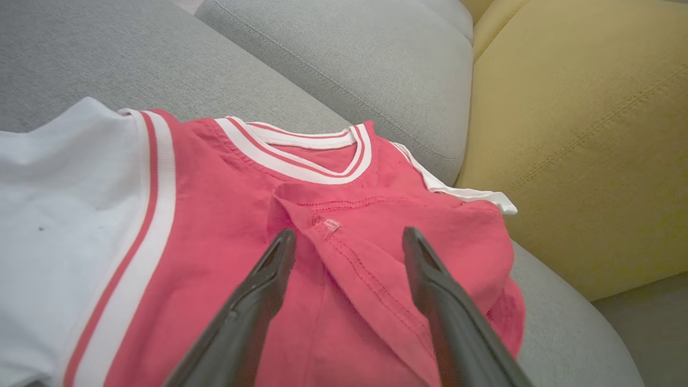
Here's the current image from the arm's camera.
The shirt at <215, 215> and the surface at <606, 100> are 0.44 metres apart.
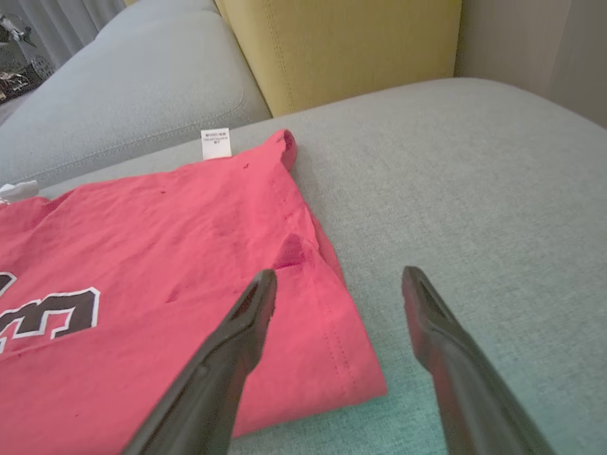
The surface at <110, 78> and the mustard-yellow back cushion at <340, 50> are 0.50 metres apart.
